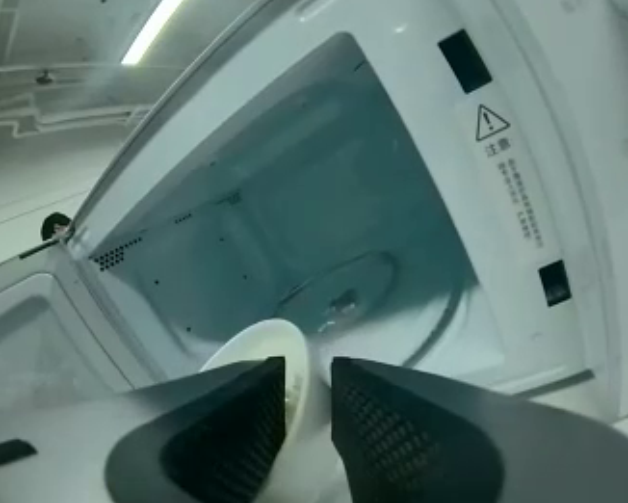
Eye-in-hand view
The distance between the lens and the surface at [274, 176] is 411 mm.
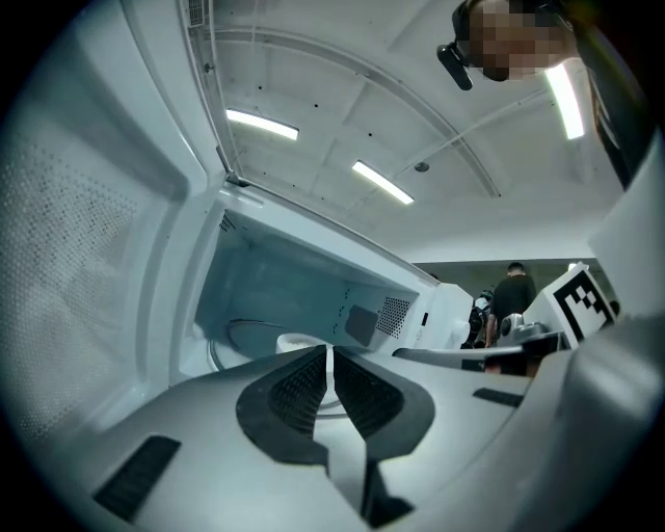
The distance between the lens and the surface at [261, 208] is 139 mm.
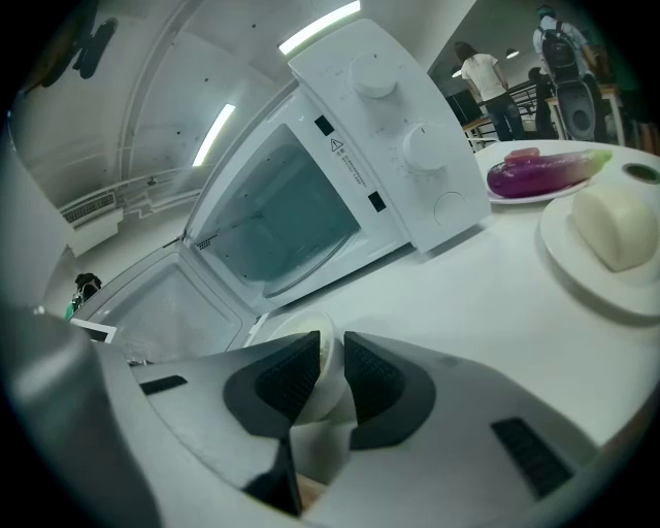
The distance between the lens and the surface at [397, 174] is 123 mm.
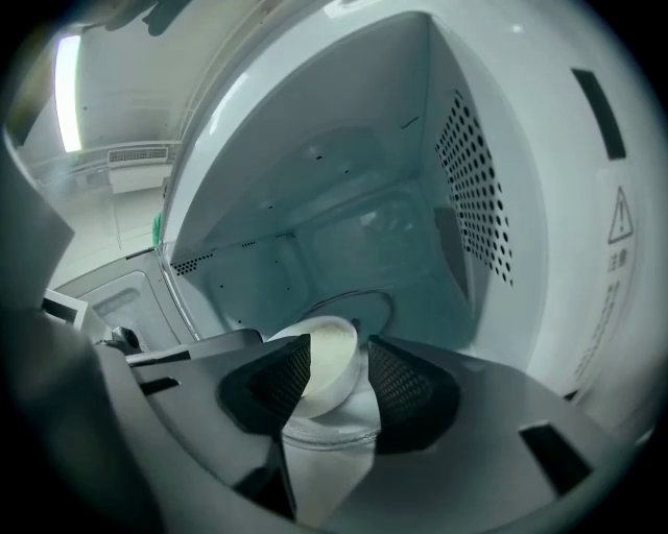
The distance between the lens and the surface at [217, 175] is 56 mm.
